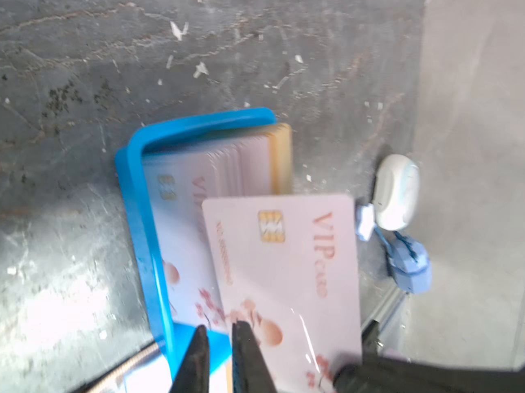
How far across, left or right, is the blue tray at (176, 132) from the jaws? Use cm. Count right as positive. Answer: -2.0
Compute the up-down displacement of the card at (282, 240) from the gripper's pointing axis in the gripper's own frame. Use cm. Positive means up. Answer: +3.0
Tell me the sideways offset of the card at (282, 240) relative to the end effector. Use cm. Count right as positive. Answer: +2.1
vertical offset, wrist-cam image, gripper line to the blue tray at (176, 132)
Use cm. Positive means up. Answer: +5.5
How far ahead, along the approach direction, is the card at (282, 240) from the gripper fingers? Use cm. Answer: 1.5
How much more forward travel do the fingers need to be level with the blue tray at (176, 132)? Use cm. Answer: 5.3
